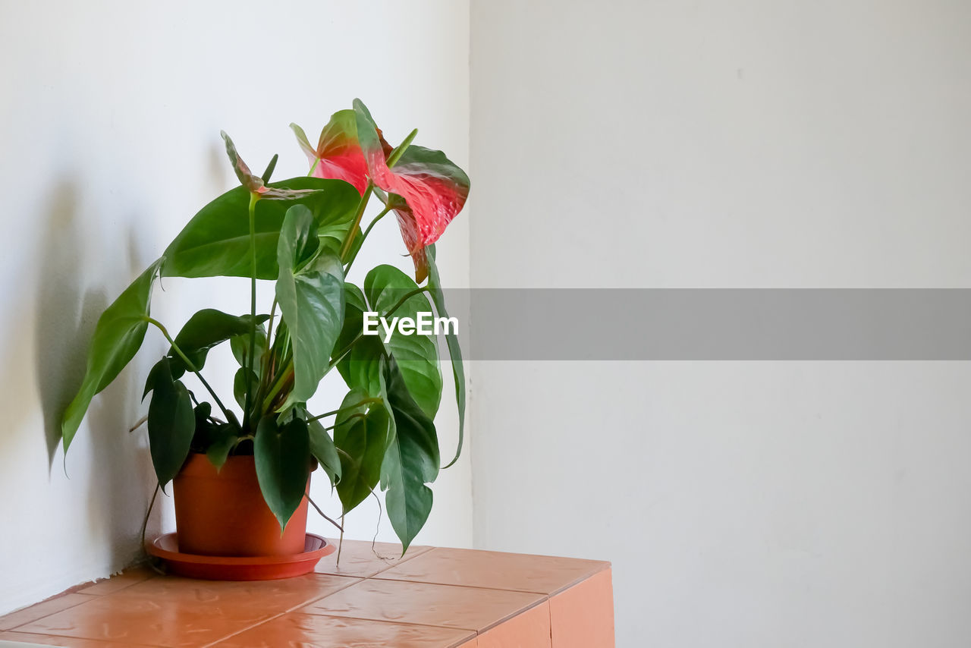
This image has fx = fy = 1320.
Measured point to point, the plant stem at (x=252, y=311) and the terracotta pot at (x=230, y=512) are 0.19 m apart.
Relative to the camera, the plant stem at (x=252, y=311) sits at a depth of 1.21 m.
In this image, the depth of the pot saucer at (x=239, y=562) is roughly 1.21 m.
When pixel (x=7, y=40) and pixel (x=222, y=6) are compared by distance to the camera, the closer is pixel (x=7, y=40).
The distance of pixel (x=270, y=479) from the pot saucer at (x=239, y=562) is about 0.11 m.
